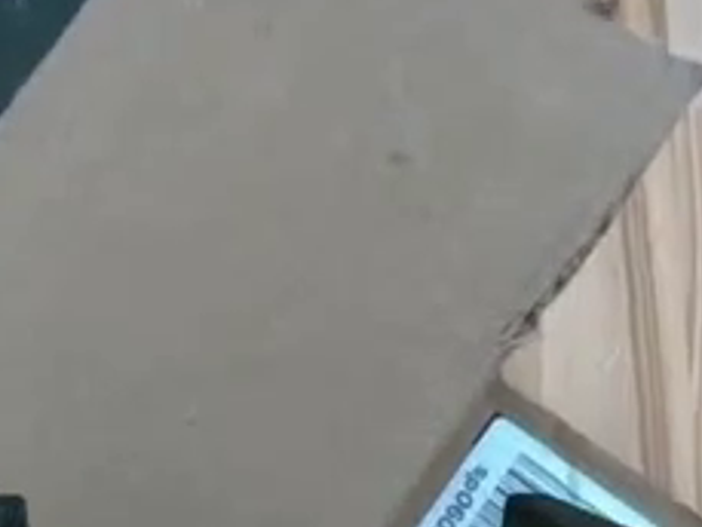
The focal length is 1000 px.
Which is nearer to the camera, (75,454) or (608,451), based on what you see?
(75,454)

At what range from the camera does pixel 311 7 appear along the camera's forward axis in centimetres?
18.7

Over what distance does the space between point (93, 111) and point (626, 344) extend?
0.601 feet

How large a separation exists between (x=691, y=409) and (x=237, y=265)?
0.178 metres

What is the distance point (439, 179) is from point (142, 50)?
0.184 feet

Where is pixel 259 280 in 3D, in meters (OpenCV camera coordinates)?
(-0.015, 0.003, 0.158)

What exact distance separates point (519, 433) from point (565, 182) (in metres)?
0.111

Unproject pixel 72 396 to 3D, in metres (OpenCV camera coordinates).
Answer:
(-0.041, 0.019, 0.142)

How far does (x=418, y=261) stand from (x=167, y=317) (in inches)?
1.66

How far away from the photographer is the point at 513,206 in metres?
0.175

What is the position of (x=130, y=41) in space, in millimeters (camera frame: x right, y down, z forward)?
(-39, -39, 176)

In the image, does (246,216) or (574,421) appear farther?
(574,421)

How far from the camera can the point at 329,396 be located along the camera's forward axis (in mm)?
151

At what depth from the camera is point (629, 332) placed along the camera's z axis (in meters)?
0.299

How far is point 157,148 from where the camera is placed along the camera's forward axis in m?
0.167

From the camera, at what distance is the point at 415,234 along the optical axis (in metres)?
0.168

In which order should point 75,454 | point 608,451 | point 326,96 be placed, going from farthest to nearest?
1. point 608,451
2. point 326,96
3. point 75,454

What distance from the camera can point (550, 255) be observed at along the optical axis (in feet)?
0.561

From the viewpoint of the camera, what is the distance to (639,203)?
0.322 metres

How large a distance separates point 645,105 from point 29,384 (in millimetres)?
119

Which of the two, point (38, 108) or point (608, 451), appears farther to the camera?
point (608, 451)

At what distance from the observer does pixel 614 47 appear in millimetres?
195

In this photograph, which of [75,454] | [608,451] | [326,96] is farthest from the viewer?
[608,451]
